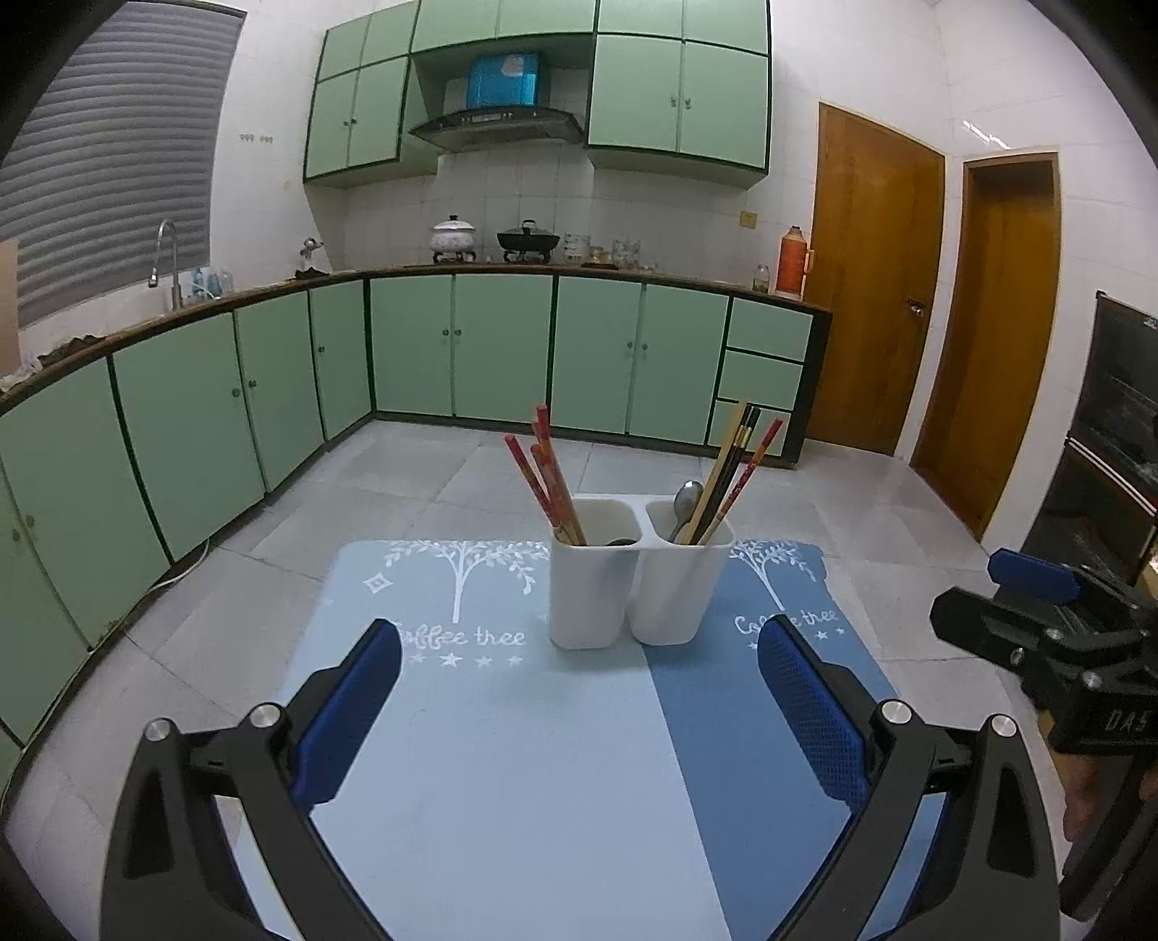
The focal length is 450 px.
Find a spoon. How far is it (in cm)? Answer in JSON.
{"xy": [689, 494], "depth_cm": 39.3}
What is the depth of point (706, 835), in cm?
23.4
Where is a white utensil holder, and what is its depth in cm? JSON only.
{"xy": [593, 576], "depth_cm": 33.8}
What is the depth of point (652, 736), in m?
0.311
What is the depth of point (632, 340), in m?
1.796
